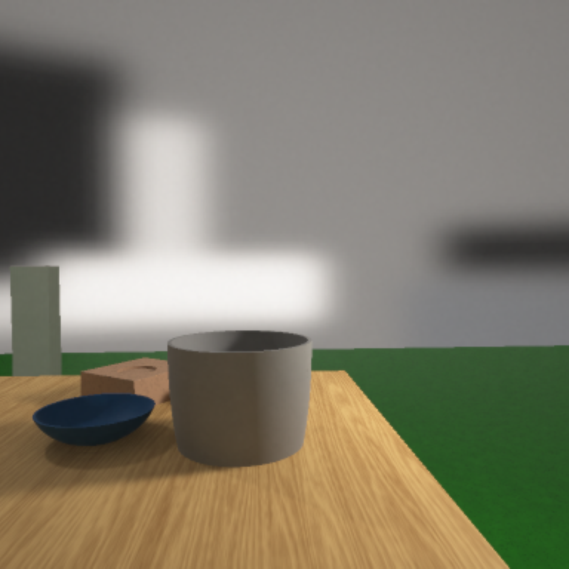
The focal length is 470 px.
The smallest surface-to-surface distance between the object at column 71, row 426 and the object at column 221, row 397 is 1.0 inches.
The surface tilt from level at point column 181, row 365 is 89 deg.
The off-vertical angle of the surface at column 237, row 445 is 8 deg.
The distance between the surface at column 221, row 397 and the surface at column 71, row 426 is 8.5 inches.
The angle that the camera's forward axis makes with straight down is 88 deg.
